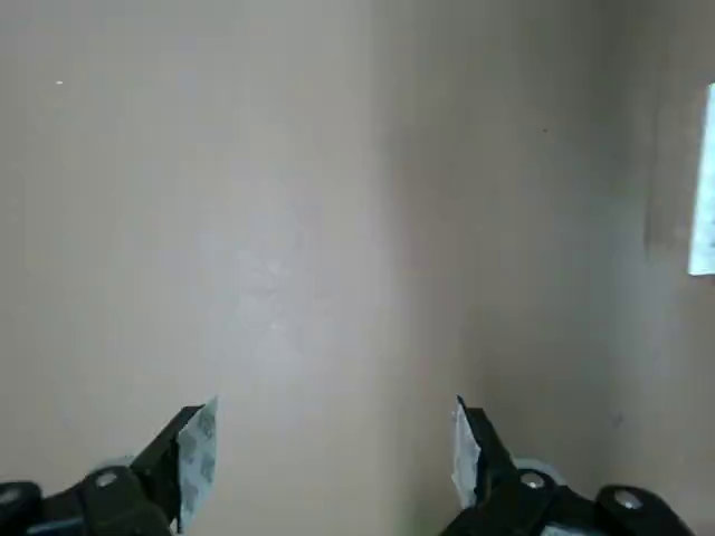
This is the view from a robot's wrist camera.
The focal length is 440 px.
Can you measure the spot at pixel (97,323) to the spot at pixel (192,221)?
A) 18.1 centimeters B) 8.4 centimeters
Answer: A
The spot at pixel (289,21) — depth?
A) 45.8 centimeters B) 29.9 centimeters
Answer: A
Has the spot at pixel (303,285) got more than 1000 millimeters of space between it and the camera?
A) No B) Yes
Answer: A
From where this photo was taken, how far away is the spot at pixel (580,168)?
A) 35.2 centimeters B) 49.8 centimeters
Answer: B
